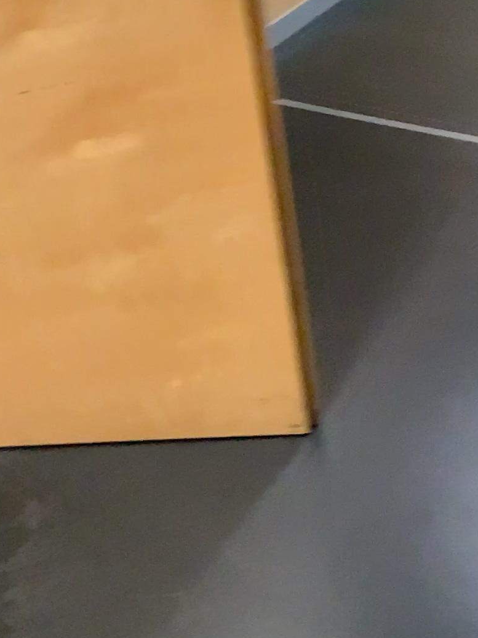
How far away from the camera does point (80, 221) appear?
151 centimetres

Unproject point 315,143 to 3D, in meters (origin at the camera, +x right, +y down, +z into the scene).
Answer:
(0.20, -0.46, 2.53)

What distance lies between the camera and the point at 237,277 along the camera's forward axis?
155 centimetres

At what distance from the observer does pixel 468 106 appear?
2.58m

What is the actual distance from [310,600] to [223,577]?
0.50ft

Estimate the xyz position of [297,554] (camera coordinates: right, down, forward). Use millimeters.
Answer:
(96, 383, 1602)

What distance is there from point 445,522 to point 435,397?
0.28 meters

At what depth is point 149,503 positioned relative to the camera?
173 centimetres

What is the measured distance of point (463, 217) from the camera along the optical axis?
2.20m

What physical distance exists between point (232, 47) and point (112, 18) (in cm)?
16

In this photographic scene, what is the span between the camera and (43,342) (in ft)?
5.53

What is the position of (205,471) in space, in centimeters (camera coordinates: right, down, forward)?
(-6, 27, 177)

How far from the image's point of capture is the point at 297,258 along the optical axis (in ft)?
7.05

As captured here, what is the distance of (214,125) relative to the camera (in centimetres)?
137

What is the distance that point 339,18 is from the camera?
313 cm
